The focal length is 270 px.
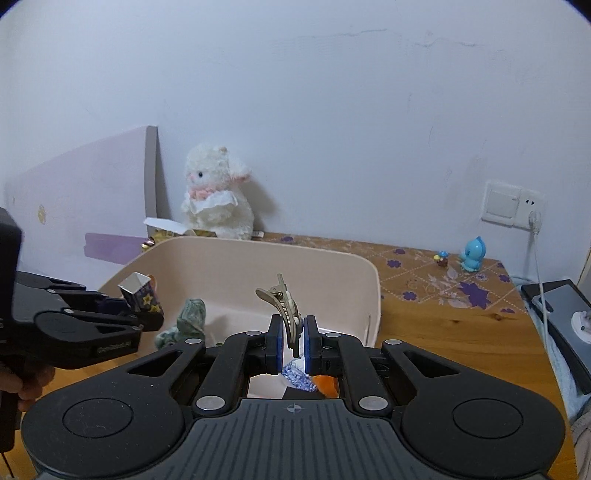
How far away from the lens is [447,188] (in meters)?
0.483

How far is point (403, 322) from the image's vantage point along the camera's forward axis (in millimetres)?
368

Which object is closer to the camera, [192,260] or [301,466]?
[301,466]

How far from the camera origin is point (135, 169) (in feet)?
1.927

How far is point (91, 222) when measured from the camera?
692mm

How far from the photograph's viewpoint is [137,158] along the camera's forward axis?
1.896ft

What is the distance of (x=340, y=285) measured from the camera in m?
0.324

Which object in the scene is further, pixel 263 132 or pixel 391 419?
pixel 263 132

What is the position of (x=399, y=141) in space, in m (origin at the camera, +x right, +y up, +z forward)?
(0.199, 0.226, 0.469)

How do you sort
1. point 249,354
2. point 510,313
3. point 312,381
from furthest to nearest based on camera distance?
1. point 510,313
2. point 312,381
3. point 249,354

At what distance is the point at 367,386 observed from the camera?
64 millimetres

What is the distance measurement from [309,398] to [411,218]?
43.4 centimetres

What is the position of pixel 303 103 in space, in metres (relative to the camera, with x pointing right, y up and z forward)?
(0.015, 0.308, 0.483)

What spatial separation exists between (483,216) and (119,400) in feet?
2.056

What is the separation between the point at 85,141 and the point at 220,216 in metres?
0.657

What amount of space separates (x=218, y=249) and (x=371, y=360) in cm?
30.5

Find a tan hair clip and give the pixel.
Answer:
(284, 310)

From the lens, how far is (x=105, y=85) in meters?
0.549
